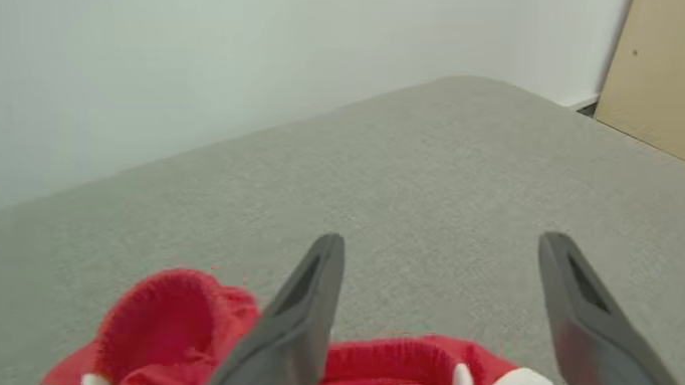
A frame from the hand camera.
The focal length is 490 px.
how far the surface at (159, 305) from the surface at (189, 179)
(in millimeters) A rough figure will do. Digits only.
181
Measure the surface at (632, 223) to the surface at (190, 86), straight line. (in millimeters) A rough figure will do. Digits only.
486
Tell me the distance from the viewpoint to the surface at (632, 223). (in millimeters) A rough figure will do. Digits only.
342
What depth does the camera see the surface at (497, 199) at? (in millimeters) A rough figure will do. Digits only.
354
The surface at (618, 25) is how far from the camera? (in millimeters) A rough figure will do. Digits only.
1094
Which of the surface at (682, 27) and the surface at (190, 86) is at the front, depth-wise?
surface at (190, 86)
depth from camera for the surface at (159, 305)
(in millimeters) A rough figure will do. Digits only.
205
Say the depth of the surface at (189, 179). (in millimeters) A rough figure will do. Digits only.
374
